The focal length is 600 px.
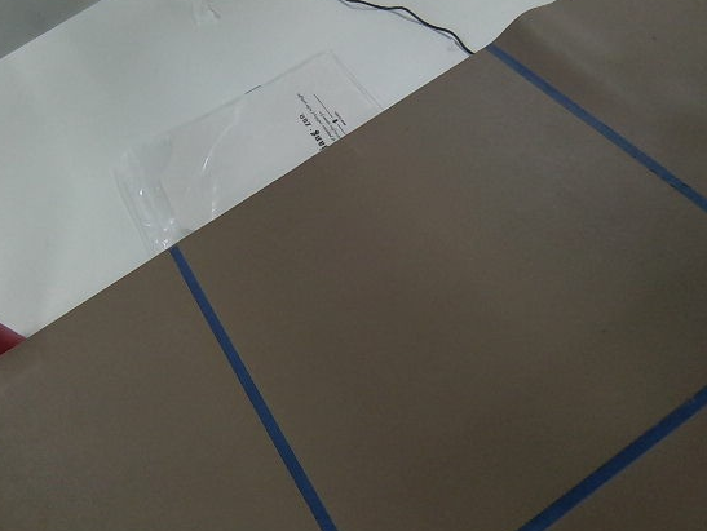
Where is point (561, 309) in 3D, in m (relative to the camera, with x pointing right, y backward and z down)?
(0.169, -0.486, 0.036)

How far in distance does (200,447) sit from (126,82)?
2.175ft

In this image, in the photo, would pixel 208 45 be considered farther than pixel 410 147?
Yes

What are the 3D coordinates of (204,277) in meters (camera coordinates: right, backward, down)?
(-0.143, -0.580, 0.011)

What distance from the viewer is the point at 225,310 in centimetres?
55.5

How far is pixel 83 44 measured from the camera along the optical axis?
101.5cm

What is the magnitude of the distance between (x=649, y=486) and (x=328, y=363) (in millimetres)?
254

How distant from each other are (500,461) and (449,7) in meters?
0.668

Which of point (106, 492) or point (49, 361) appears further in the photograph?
point (49, 361)

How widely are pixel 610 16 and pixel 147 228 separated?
0.593 metres

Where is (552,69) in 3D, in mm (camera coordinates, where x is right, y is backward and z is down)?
(205, -620, -202)

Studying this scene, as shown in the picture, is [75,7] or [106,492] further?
[75,7]

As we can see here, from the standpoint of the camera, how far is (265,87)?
85.9cm

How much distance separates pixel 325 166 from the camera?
619 millimetres

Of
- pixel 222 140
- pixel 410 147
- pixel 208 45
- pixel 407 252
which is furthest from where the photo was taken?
pixel 208 45

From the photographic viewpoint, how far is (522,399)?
45.6 cm

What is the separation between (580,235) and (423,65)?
0.399 m

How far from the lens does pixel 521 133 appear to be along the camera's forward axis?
586 mm

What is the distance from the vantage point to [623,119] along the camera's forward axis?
568 mm

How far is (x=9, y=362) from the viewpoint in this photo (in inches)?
22.75

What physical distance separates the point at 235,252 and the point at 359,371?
0.594ft

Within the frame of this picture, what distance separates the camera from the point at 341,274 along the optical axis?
54.9 centimetres

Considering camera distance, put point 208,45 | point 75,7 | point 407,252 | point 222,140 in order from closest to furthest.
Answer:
point 407,252 → point 222,140 → point 208,45 → point 75,7
